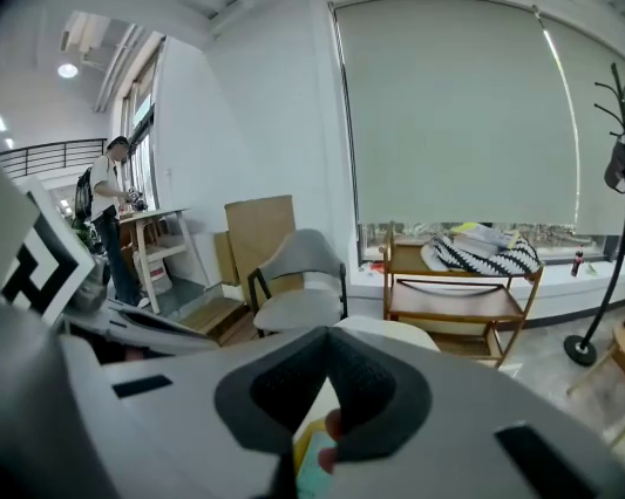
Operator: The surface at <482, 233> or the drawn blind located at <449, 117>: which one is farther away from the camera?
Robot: I'd go with the drawn blind located at <449, 117>.
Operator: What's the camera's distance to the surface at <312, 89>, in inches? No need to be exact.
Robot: Depth: 33in.
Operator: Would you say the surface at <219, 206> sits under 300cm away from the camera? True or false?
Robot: true
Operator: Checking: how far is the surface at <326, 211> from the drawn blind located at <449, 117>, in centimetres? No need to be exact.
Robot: Somewhere around 98cm.
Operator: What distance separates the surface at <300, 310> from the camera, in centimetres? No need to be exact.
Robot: Estimated at 86cm.
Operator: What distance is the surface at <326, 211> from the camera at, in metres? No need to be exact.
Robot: Estimated at 1.06m.
